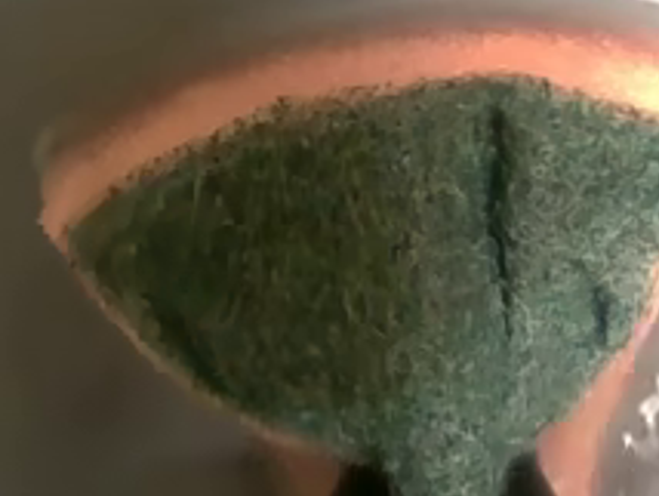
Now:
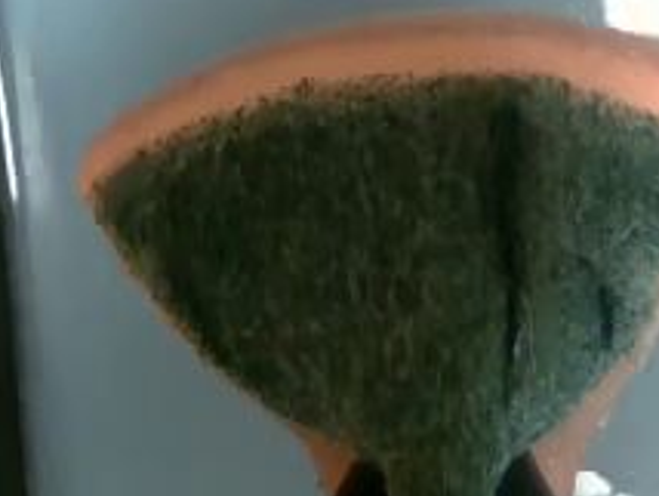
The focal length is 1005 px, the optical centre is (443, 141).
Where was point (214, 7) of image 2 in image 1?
out of view
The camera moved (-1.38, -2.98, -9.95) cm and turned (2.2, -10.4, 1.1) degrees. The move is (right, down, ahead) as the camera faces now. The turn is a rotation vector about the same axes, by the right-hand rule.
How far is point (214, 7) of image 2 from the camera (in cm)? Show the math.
Same point in image 1: out of view, so can't triangulate
Estimated depth ≈ 18.9 cm
